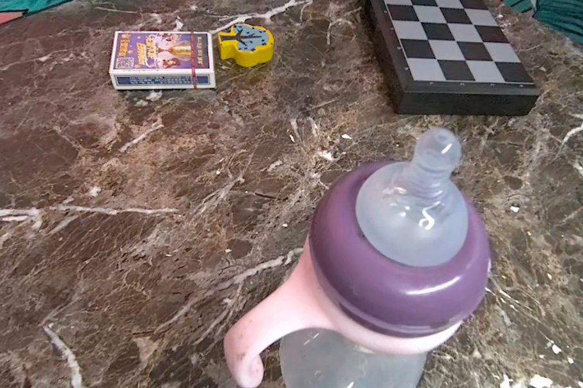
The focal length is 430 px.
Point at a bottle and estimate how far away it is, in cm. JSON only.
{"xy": [387, 280], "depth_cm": 13.7}
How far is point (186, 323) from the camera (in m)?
0.27
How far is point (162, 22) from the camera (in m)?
0.46
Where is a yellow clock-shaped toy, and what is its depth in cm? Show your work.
Location: (247, 43)
Edge pixels: (219, 49), (273, 39)
Span in pixels = sqrt((273 - 219)^2 + (49 - 39)^2) = 55 px
Real span ≈ 5.4 cm
Depth = focal length * real span / span in pixels = 430 * 5.4 / 55 = 42.2 cm
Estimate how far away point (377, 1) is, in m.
0.49
